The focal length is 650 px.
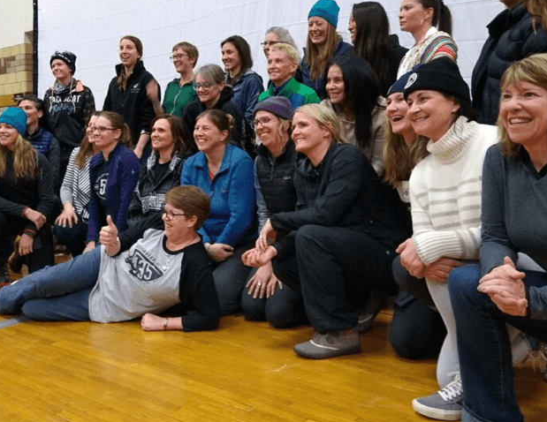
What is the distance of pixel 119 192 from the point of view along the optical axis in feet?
13.2

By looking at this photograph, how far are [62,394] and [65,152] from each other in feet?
10.4

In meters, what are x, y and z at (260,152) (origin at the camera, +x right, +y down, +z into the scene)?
(-0.07, -0.31, 3.40)

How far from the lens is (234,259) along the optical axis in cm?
349

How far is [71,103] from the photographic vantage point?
513 cm

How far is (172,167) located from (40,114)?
6.04ft

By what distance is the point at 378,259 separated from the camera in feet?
9.07

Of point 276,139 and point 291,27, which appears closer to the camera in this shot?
point 276,139

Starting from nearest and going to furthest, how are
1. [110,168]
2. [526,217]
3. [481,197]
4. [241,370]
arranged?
[526,217] < [481,197] < [241,370] < [110,168]

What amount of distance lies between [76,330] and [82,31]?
14.6 feet

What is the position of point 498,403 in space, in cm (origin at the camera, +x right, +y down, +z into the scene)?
(62, 53, 180)

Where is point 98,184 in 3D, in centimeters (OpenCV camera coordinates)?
(-111, -17, 406)

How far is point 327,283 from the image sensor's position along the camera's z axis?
2675mm

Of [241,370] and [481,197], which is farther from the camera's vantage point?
[241,370]

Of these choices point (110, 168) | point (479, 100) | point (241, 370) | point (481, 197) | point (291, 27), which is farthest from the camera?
point (291, 27)

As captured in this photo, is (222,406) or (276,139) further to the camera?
(276,139)

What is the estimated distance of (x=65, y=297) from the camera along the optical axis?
131 inches

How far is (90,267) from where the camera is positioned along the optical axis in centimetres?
328

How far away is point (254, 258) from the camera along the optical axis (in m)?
2.83

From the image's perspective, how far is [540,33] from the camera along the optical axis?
9.02 ft

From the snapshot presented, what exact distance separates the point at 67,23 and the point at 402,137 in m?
5.28

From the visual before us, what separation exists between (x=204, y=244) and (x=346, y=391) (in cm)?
143

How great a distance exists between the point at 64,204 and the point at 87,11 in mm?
3037
